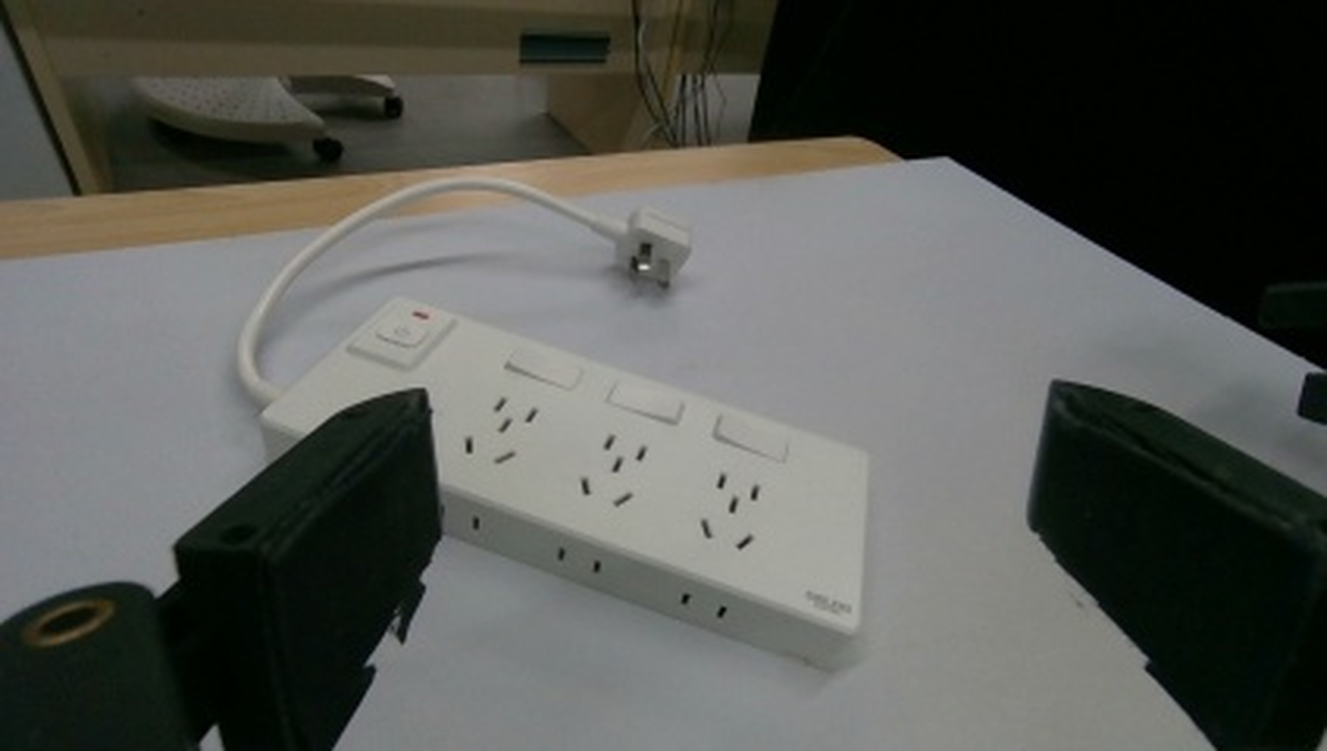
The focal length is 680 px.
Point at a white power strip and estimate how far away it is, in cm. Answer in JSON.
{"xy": [671, 499], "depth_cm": 23.9}
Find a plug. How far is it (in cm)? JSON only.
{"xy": [652, 245], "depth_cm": 36.1}
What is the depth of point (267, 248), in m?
0.342
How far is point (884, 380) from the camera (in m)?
0.359
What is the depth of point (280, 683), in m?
0.061
